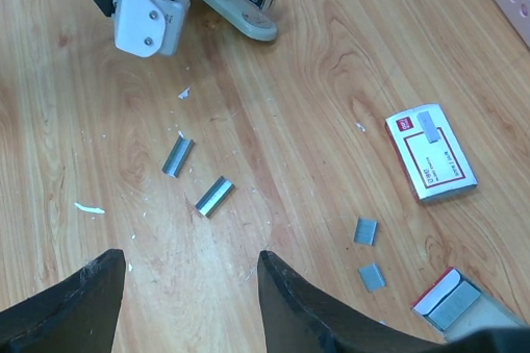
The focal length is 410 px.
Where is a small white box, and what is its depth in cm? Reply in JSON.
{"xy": [435, 164], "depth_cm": 28.3}
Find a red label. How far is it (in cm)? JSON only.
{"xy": [405, 124], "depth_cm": 29.8}
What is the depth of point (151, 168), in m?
0.36
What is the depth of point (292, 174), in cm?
32.4
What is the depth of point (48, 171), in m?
0.40
